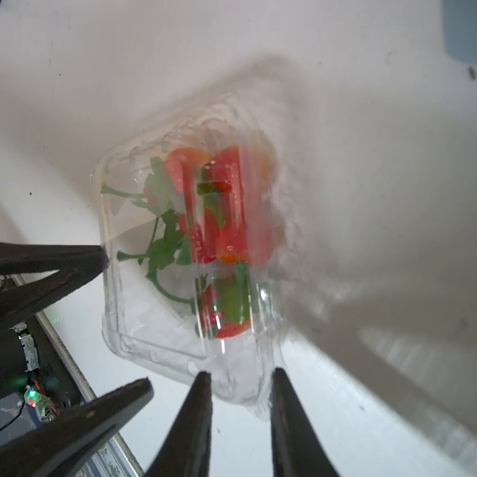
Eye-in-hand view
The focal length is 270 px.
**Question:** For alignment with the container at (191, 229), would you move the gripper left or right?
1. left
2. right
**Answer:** 1. left

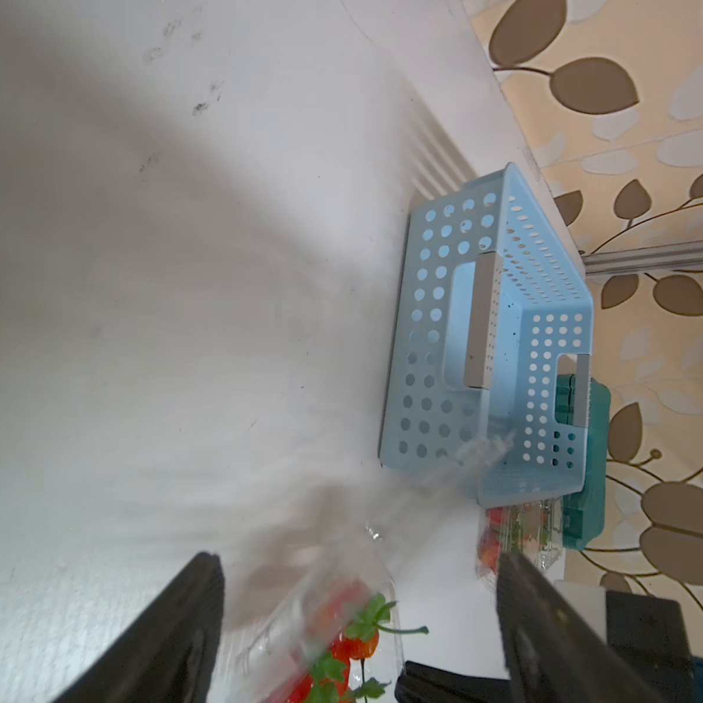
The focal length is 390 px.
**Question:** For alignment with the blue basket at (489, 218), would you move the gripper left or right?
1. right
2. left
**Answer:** 1. right

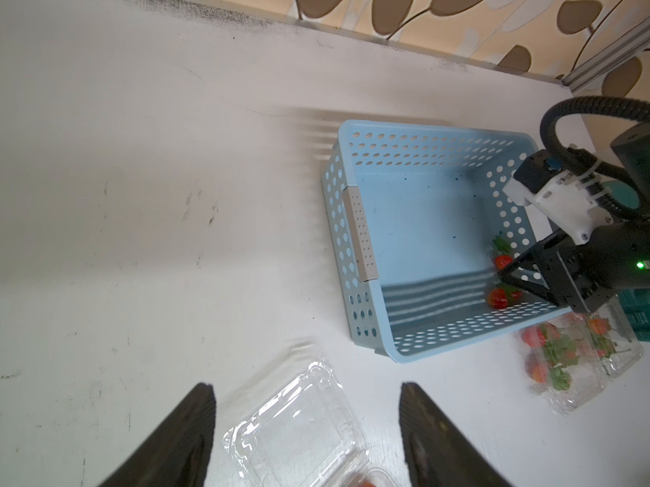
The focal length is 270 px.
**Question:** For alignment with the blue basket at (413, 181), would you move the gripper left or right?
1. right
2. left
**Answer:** 1. right

